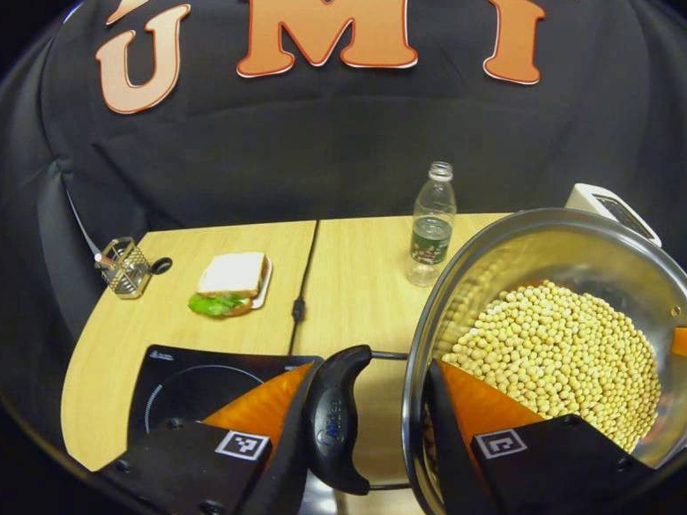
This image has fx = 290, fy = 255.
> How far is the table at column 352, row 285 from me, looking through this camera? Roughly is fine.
44 cm
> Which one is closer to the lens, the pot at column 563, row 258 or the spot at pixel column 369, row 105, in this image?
the pot at column 563, row 258
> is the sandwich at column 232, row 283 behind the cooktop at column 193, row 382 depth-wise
yep
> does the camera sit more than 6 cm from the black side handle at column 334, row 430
yep
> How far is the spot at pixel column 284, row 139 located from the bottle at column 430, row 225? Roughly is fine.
35 cm
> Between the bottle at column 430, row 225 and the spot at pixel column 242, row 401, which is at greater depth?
the bottle at column 430, row 225
